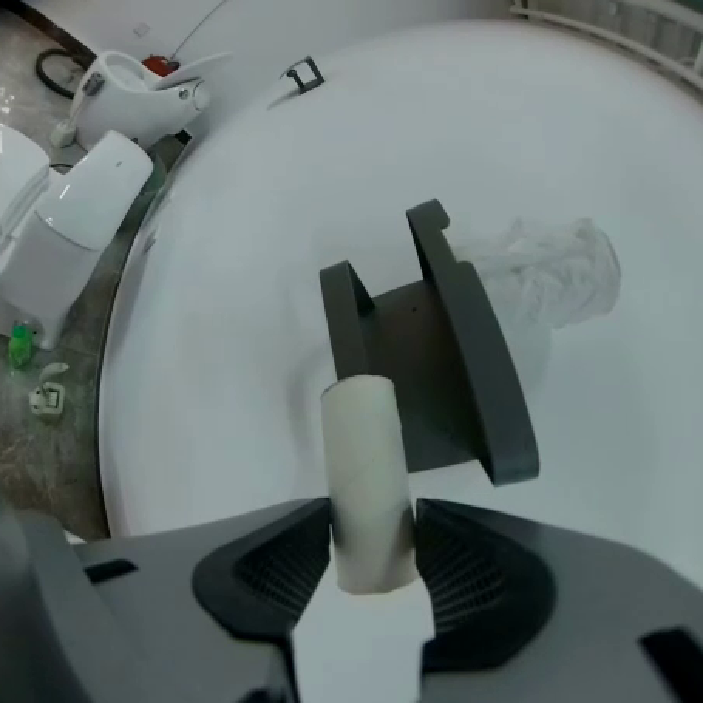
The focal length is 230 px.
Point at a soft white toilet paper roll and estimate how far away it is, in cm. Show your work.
Location: (363, 441)
Opposite edges: (329, 488), (406, 480)
Size in the image = √((406 - 329)² + (488 - 480)²) = 77 px
Actual size ≈ 3.4 cm
Distance from the camera = focal length · actual size / size in the image = 230 · 3.4 / 77 = 10.2 cm
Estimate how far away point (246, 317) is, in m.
0.276
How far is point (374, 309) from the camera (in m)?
0.214
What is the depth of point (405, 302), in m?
0.205
